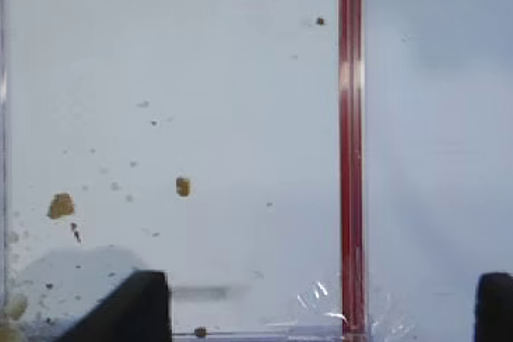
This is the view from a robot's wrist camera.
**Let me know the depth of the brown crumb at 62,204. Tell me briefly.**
The brown crumb at 62,204 is at a depth of 317 millimetres.

